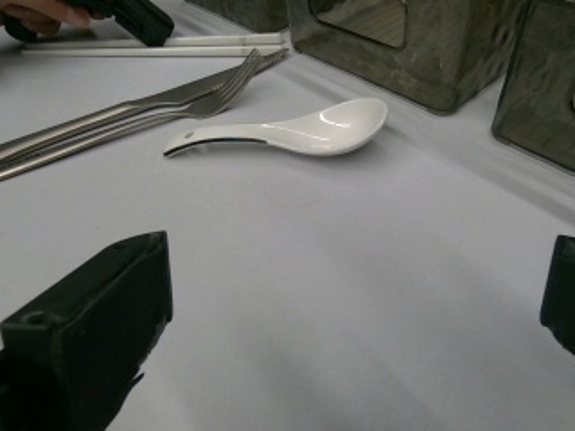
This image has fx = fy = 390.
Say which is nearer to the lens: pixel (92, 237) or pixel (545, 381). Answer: pixel (545, 381)
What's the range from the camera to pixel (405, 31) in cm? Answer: 21.4
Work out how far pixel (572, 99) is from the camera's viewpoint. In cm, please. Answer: 16.7
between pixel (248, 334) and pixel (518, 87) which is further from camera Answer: pixel (518, 87)
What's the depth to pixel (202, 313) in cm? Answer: 16.7
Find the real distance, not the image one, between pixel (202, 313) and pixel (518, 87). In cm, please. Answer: 18.3
